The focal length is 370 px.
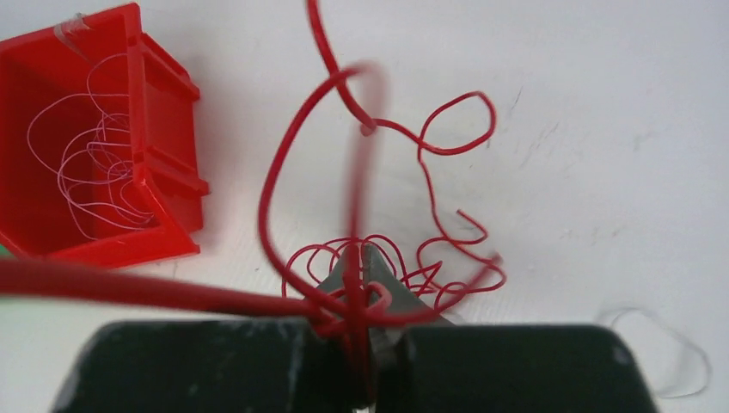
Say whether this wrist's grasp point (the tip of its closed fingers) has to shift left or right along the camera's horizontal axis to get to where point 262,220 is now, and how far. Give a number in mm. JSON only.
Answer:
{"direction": "left", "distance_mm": 80}

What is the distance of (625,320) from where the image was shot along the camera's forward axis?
0.237m

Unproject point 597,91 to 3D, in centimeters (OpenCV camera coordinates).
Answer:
(17.3, -8.8, 27.4)

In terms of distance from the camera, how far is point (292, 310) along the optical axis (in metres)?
0.083

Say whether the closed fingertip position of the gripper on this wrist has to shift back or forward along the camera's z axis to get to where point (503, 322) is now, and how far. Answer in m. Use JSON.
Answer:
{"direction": "forward", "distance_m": 0.100}

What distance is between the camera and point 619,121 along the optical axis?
267mm

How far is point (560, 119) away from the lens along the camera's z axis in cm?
27.4

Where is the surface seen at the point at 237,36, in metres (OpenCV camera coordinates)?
(-0.117, -0.158, 0.338)

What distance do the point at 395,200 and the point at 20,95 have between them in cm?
29.4

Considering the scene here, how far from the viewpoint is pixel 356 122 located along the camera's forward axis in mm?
299

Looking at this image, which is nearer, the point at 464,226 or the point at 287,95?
the point at 464,226

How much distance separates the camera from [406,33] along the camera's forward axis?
310mm

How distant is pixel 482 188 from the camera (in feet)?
0.889

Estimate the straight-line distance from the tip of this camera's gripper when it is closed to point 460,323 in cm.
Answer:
14.7

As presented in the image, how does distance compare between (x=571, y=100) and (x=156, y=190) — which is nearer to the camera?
(x=156, y=190)

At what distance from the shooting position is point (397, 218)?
276 millimetres

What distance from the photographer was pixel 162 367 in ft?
0.102

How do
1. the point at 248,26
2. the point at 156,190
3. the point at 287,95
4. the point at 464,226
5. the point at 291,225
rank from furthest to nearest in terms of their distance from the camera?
the point at 248,26 > the point at 287,95 > the point at 291,225 > the point at 464,226 > the point at 156,190

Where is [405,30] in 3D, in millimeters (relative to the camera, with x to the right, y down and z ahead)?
(34, -151, 312)

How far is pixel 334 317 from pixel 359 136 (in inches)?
9.07

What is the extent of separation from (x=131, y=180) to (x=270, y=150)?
124 mm

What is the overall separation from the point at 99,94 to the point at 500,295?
34.0cm

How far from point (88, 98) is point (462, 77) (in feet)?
1.048

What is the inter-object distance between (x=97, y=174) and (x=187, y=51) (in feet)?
0.450

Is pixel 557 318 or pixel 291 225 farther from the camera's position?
pixel 291 225

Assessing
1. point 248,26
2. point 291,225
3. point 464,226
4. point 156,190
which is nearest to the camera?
point 156,190

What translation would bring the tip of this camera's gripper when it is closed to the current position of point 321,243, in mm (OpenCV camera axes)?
(-32, 7, 132)
